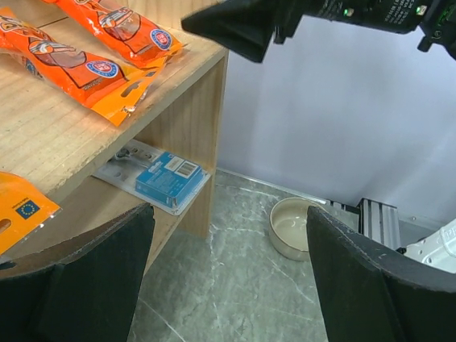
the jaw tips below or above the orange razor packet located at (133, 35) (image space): below
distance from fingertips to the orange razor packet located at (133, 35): 26.0 centimetres
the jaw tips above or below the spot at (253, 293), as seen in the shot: above
